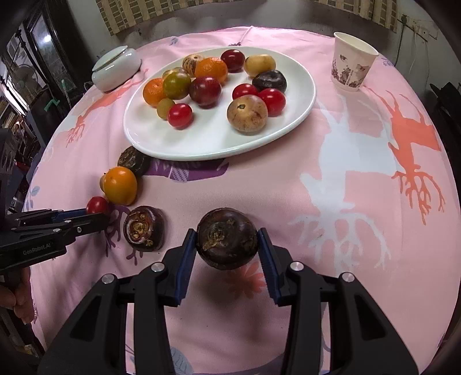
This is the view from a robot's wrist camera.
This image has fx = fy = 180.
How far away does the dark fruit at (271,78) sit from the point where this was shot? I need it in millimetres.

188

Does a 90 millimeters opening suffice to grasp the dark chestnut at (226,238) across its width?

yes

